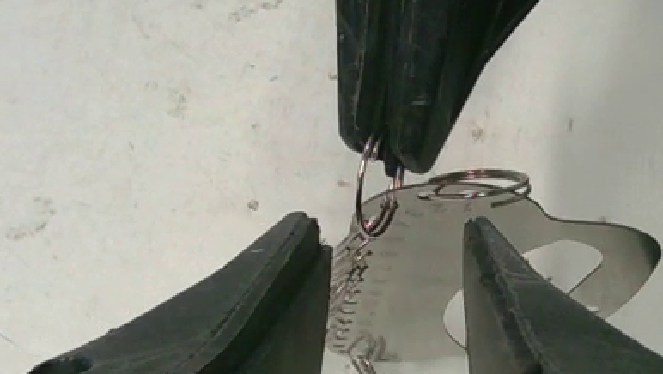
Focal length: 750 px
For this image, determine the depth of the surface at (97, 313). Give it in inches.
13.6in.
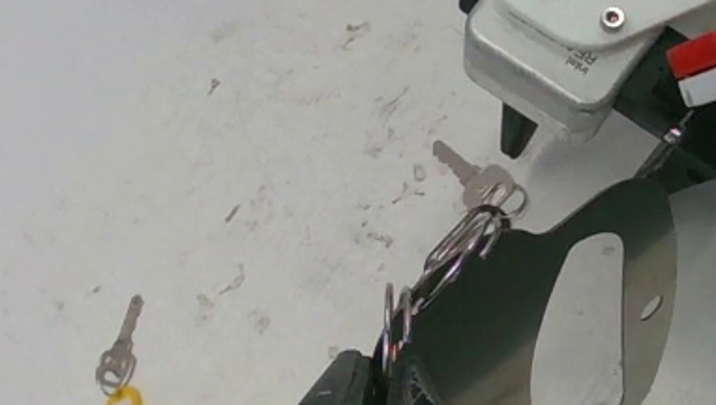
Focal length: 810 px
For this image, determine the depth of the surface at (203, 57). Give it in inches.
20.6in.
